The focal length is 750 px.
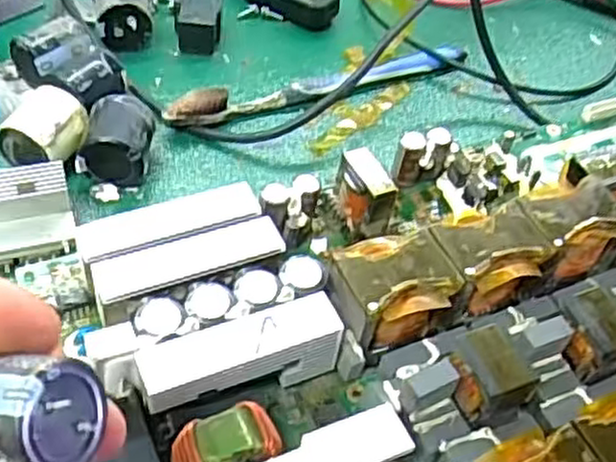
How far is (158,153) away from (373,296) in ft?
0.50

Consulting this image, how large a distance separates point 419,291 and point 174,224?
9.5cm

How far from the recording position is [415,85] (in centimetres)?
41.9

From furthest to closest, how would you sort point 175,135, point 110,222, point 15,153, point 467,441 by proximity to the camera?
point 175,135 > point 15,153 > point 110,222 > point 467,441

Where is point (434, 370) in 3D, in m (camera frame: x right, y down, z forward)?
(0.044, 0.048, 0.261)

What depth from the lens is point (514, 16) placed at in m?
0.48

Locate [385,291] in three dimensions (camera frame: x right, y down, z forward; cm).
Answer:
(2.7, 2.2, 26.6)

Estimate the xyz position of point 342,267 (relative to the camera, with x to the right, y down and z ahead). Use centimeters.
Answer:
(1.2, 1.3, 27.1)

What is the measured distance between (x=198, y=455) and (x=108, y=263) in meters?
0.08

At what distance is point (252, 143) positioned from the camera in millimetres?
372

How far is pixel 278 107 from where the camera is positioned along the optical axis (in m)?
0.39

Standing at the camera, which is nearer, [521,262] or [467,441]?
[467,441]

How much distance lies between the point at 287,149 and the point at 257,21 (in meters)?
0.11

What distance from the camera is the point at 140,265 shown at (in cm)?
27.1

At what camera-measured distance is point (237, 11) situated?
44.8 cm

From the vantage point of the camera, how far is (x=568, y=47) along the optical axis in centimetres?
46.2

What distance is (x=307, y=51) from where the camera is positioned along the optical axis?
44.0cm

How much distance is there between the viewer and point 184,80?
40.3 centimetres

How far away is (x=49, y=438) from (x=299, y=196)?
0.21 metres

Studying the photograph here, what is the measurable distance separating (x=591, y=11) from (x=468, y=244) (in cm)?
27.8

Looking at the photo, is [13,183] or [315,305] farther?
[13,183]

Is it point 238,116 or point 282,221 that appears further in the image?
point 238,116

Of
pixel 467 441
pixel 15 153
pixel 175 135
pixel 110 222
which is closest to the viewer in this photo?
pixel 467 441
